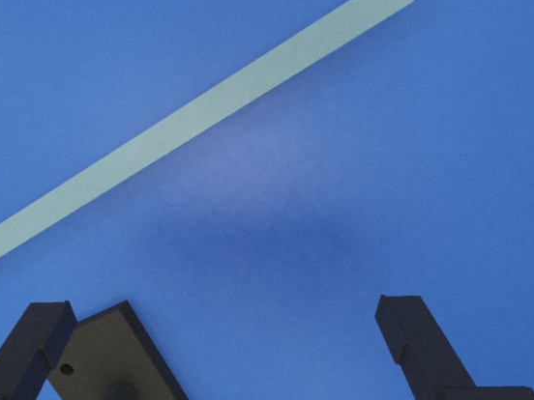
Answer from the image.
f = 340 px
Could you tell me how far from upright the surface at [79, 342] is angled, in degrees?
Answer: approximately 90 deg
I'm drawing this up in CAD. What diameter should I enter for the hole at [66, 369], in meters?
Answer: approximately 0.008 m
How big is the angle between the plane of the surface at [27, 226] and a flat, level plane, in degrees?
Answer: approximately 0 deg
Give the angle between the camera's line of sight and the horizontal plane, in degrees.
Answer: approximately 78 deg
